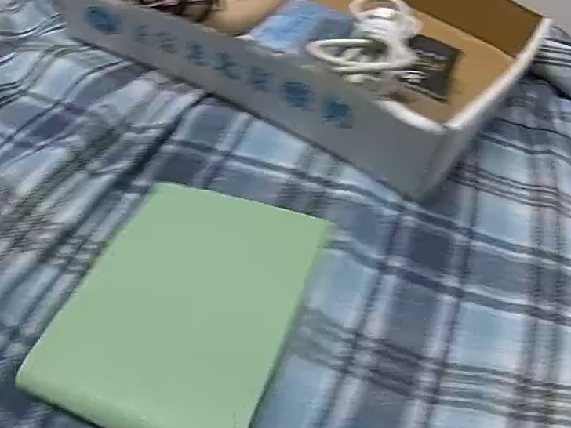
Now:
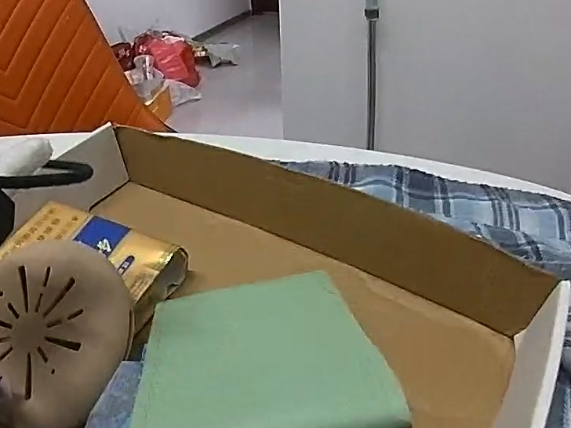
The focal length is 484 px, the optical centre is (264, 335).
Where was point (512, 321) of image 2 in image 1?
[514, 45]
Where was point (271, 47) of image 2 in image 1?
out of view
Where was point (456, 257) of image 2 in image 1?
[482, 2]
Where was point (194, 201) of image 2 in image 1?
out of view
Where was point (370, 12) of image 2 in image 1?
out of view
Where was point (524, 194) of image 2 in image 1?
hidden
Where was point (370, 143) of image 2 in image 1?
hidden
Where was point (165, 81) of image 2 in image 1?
out of view
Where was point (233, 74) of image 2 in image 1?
out of view
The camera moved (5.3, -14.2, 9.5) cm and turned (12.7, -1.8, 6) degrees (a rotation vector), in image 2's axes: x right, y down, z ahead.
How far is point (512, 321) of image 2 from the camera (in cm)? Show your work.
Same point in image 1: (514, 45)
Lens distortion: too large to triangulate
Depth by eye ~ 17.7 cm
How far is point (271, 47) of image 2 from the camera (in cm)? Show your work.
Same point in image 1: out of view, so can't triangulate
Depth by eye ~ 271.9 cm
